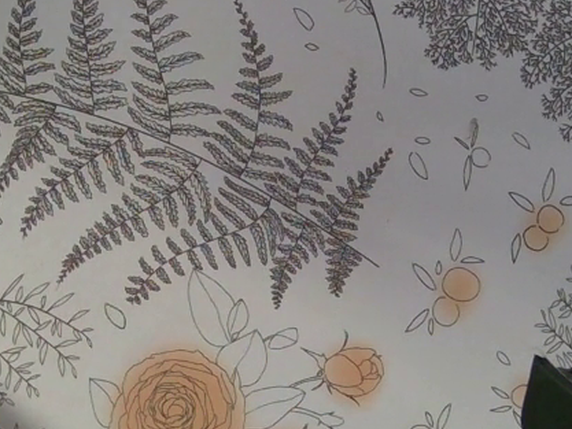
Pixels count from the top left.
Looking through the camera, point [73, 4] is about 6.9 in away.
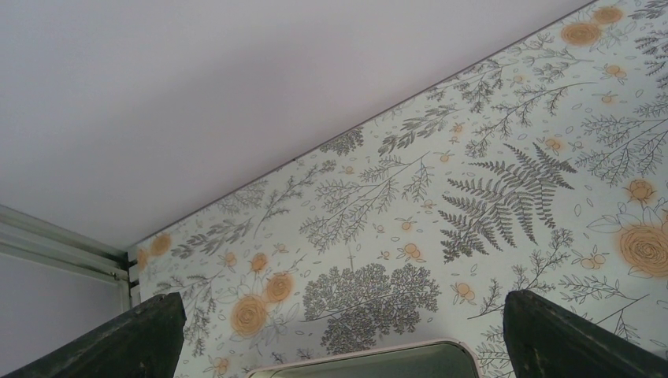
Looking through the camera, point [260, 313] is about 13.6 in away.
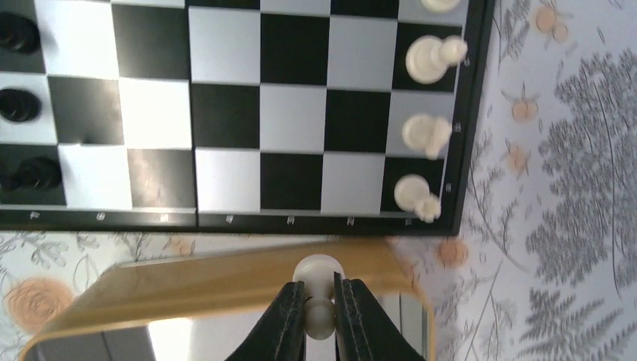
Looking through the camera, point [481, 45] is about 6.0 in away.
